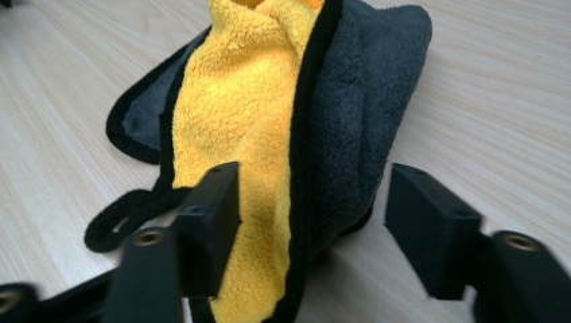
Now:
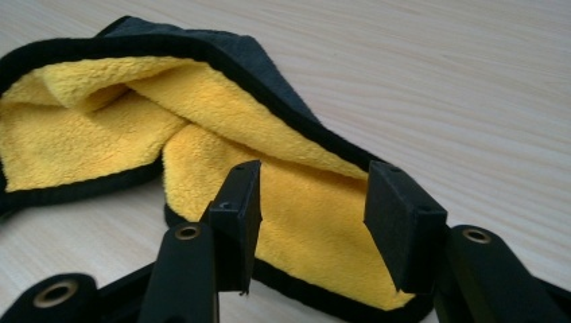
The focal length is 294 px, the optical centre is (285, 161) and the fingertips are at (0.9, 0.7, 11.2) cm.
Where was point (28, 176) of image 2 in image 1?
[194, 173]
